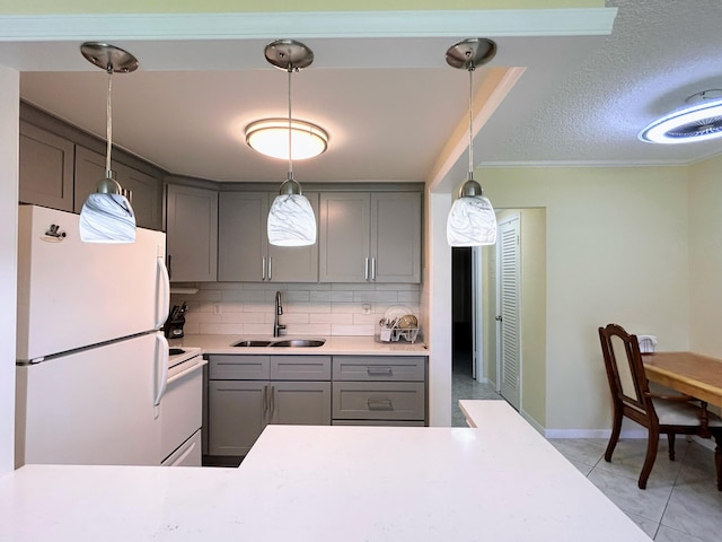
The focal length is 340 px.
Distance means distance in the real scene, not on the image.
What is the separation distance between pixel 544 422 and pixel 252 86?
11.0ft

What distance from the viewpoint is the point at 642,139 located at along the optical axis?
89.6 inches

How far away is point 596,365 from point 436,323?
1.57m

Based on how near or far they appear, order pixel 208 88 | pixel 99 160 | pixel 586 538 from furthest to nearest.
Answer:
pixel 99 160 > pixel 208 88 > pixel 586 538

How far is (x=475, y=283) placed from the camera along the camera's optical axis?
4.50 m

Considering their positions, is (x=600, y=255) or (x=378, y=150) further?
(x=600, y=255)

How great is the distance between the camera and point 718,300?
2613 millimetres

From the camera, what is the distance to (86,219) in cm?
80

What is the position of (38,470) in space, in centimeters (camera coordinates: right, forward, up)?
(-87, 90, -54)

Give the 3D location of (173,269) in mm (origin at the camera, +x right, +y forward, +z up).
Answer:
(-1490, 2662, 13)

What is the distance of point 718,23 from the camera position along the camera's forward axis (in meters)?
1.25

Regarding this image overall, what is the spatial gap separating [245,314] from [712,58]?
134 inches

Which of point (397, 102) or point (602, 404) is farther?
point (602, 404)

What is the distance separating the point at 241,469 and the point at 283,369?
1655mm

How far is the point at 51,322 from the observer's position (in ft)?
3.82

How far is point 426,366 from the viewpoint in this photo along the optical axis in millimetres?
2541

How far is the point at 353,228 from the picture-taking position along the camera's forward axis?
9.49ft

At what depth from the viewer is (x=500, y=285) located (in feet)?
13.2

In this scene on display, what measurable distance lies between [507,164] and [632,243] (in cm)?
126

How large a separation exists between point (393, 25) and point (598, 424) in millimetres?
3459

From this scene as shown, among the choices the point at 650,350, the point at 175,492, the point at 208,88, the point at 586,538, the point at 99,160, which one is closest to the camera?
the point at 586,538

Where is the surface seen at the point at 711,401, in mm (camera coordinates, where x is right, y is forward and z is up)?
(2077, 1990, -773)

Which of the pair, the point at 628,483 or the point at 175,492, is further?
the point at 628,483
